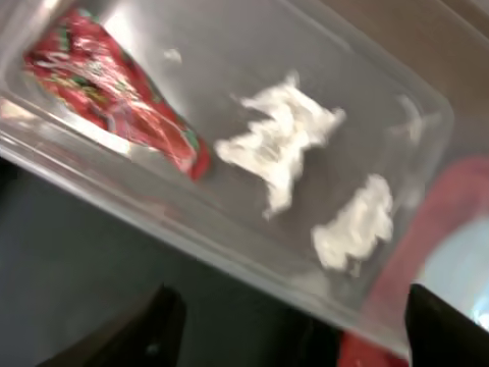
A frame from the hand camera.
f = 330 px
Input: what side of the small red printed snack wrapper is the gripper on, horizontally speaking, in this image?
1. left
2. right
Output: 2
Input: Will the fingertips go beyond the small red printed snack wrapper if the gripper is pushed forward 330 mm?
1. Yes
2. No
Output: 1
